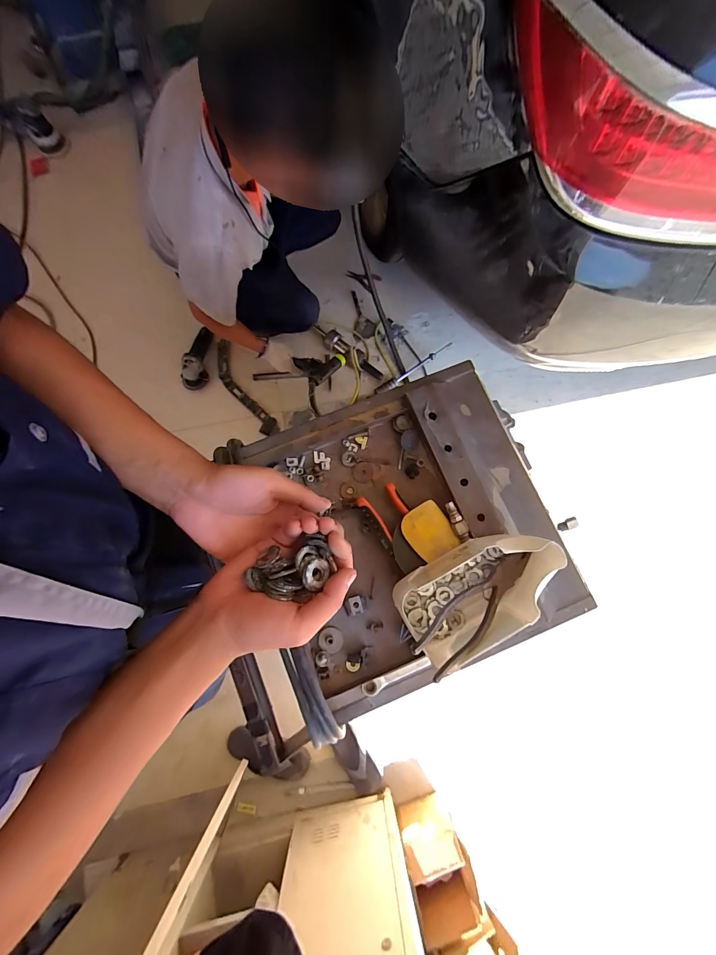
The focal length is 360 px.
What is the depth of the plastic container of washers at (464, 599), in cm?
40.6
